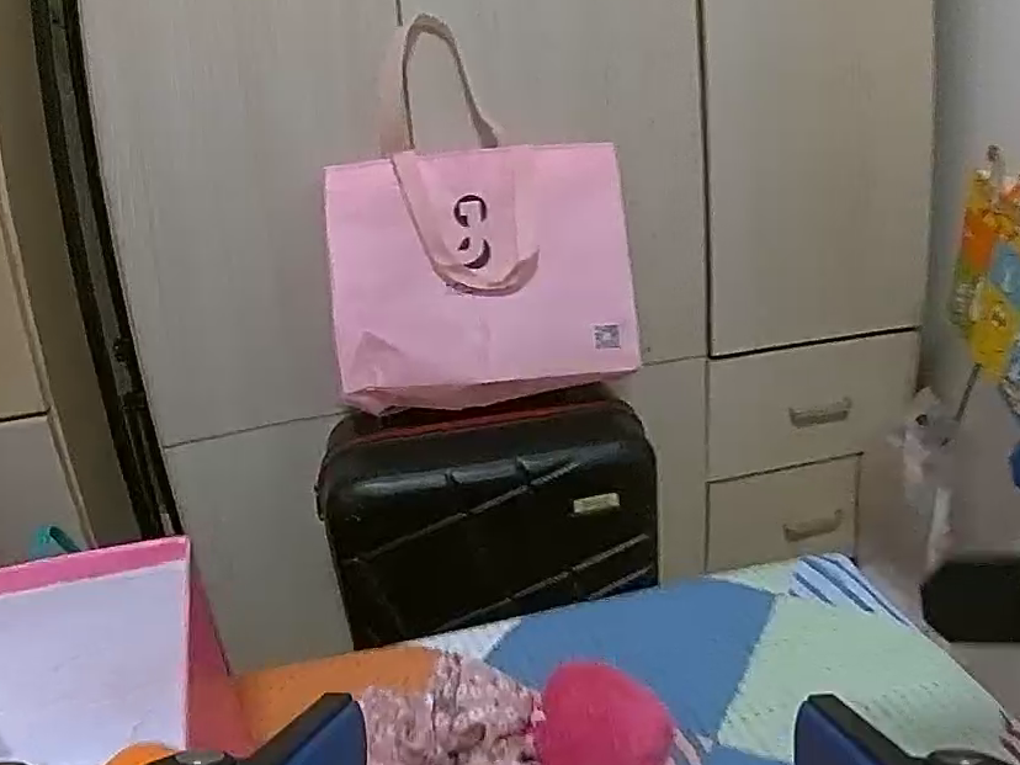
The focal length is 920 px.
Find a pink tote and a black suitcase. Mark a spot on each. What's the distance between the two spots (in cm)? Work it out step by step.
Pink tote: pixel (482, 282), depth ≈ 91.5 cm
Black suitcase: pixel (509, 510), depth ≈ 92.1 cm
Difference across the image ≈ 23.3 cm
Depth difference = 92.1 - 91.5 = 0.6 cm
Distance = sqrt(difference across the image^2 + depth difference^2) = sqrt(23.3^2 + 0.6^2) = 23.3 cm
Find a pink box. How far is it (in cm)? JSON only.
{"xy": [84, 655], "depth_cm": 33.6}
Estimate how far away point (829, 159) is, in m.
1.080
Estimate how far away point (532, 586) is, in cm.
96.0
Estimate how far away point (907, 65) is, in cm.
104.3
